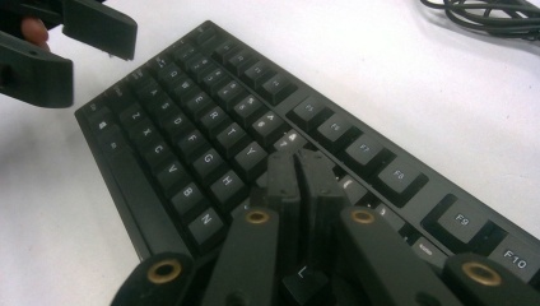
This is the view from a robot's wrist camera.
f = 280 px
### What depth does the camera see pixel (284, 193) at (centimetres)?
7.8

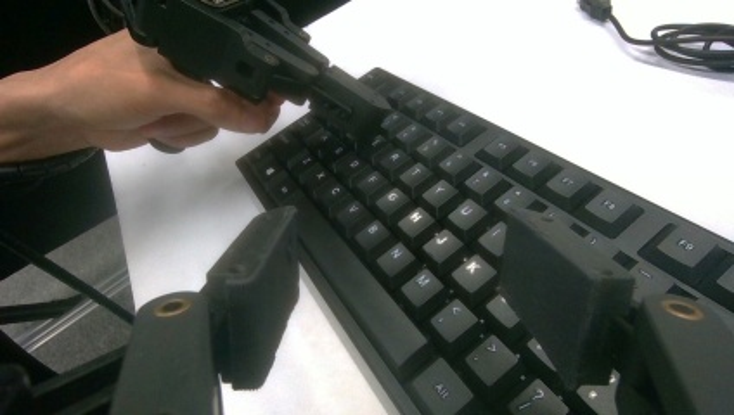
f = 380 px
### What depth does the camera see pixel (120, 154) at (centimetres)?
34.9

